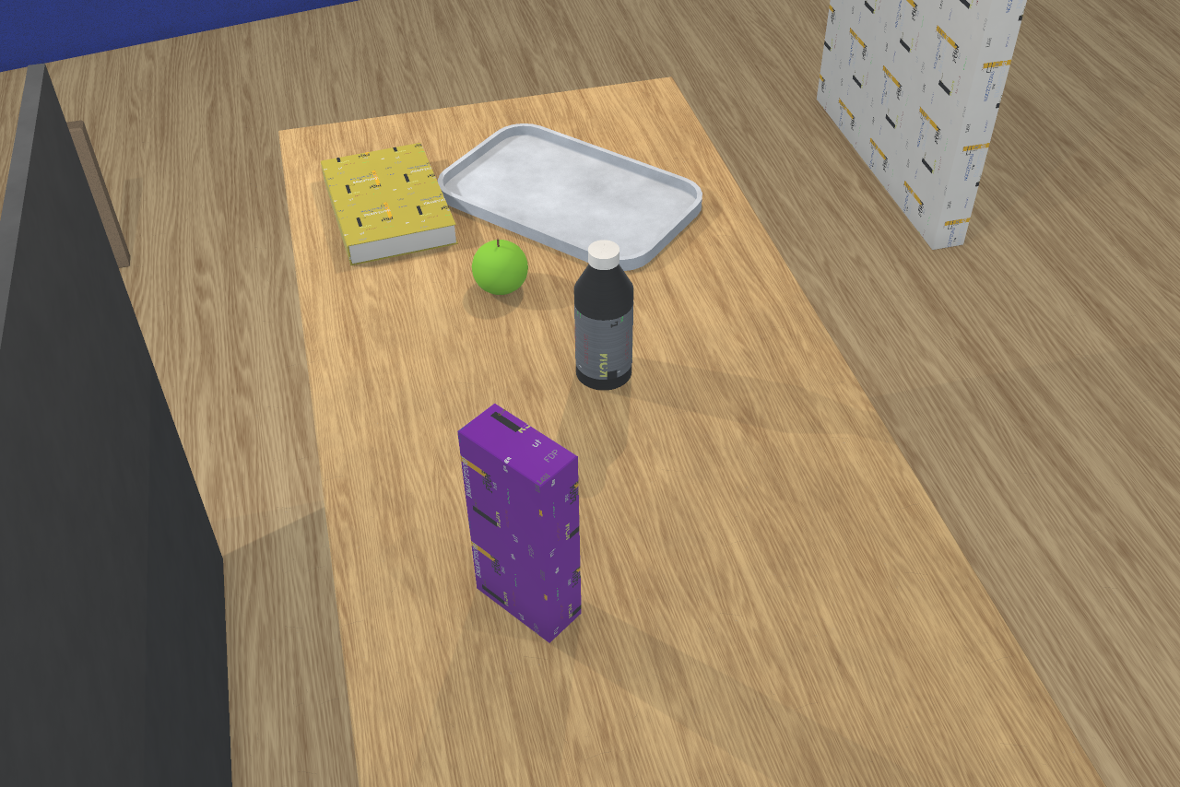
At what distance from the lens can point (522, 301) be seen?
1.307 meters

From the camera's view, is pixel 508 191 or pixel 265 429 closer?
pixel 508 191

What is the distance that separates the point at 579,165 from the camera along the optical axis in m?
1.497

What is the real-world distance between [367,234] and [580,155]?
0.316 m

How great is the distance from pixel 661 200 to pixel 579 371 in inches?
13.03

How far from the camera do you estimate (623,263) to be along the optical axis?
4.387 ft

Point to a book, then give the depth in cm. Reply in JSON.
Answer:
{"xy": [387, 204], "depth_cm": 139.6}

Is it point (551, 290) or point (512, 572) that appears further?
point (551, 290)

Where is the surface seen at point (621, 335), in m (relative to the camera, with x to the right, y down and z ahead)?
(0.031, -0.057, 1.161)

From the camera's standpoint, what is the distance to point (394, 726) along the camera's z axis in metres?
0.931

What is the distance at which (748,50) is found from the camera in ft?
11.322

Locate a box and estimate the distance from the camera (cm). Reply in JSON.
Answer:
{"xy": [523, 520], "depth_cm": 89.6}

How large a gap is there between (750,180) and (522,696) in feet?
7.253

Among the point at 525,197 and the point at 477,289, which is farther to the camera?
the point at 525,197

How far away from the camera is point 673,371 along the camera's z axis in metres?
1.223

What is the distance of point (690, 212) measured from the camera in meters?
1.401

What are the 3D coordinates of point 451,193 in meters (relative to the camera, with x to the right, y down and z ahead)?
(-0.168, -0.241, 1.430)

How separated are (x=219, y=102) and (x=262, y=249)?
71.5 centimetres

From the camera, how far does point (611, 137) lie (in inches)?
60.96
